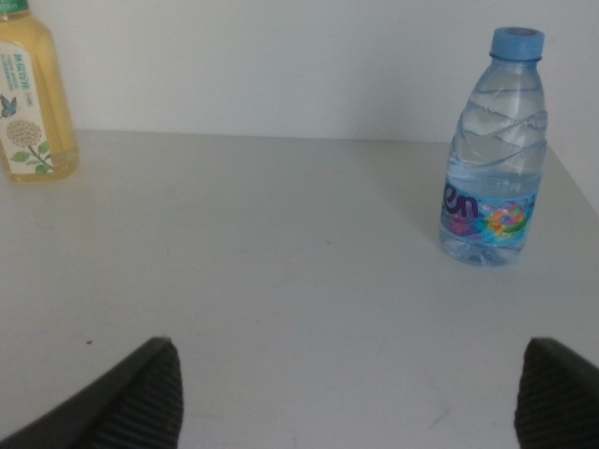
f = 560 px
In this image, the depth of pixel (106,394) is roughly 0.090 m.
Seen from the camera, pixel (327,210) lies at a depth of 0.508 m.
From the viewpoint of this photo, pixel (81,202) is 0.519 m away.
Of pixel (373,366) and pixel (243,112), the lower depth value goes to pixel (373,366).
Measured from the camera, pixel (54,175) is 0.545 m away.
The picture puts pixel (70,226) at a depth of 0.483 m.
